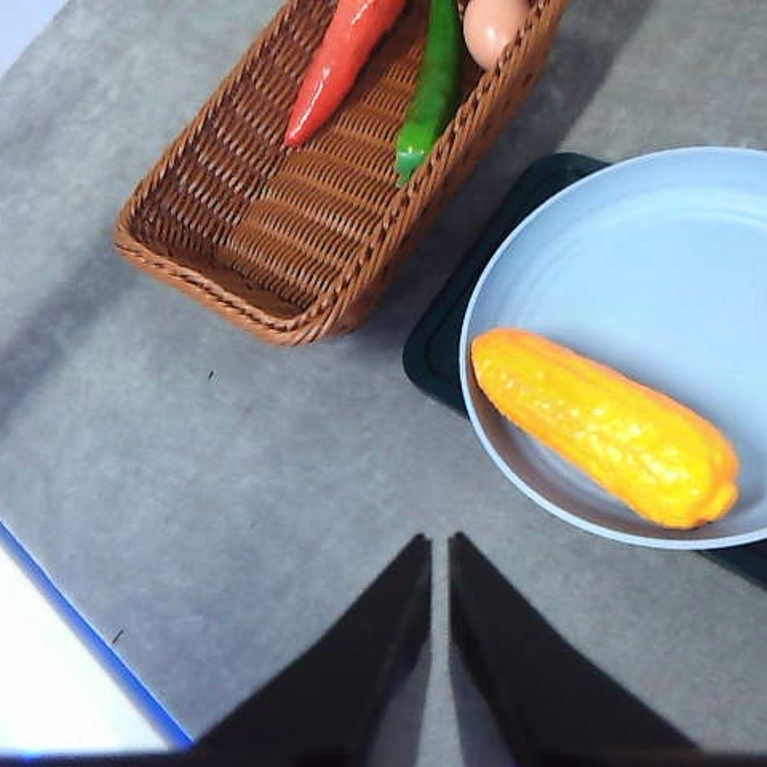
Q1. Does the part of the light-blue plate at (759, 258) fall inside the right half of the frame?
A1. yes

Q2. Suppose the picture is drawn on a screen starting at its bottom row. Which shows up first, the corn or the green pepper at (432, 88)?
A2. the corn

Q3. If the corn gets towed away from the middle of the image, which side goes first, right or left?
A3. right

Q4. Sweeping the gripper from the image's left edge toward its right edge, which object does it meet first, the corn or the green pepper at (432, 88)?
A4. the green pepper

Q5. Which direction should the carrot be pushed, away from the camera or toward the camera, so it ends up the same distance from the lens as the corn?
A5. toward the camera

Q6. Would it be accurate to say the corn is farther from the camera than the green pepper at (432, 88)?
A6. no

